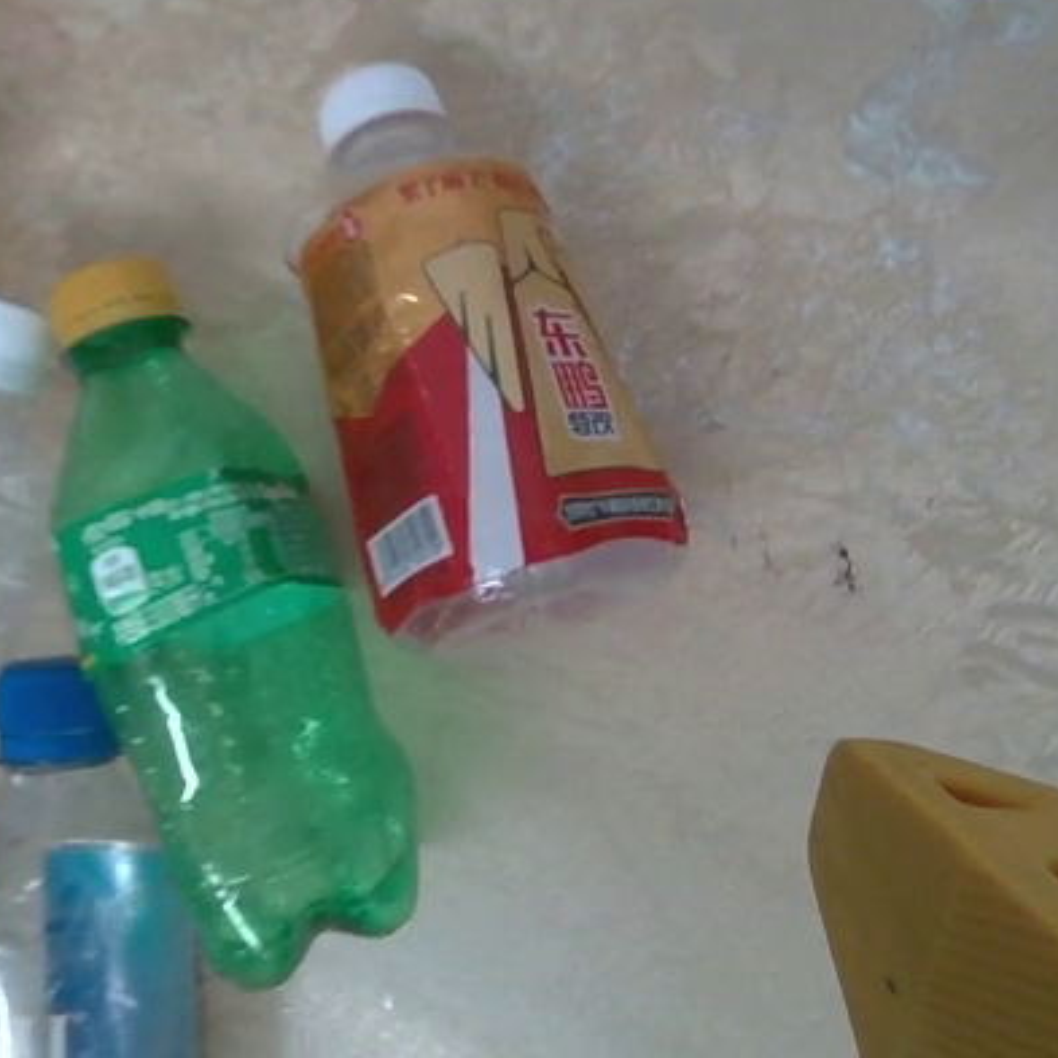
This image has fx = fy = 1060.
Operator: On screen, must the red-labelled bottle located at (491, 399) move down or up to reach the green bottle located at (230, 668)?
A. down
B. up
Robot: A
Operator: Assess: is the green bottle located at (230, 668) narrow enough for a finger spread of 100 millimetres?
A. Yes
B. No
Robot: A
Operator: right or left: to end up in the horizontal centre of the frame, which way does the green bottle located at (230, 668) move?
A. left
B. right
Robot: B
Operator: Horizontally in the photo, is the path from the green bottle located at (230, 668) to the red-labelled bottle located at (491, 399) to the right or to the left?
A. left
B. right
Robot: B
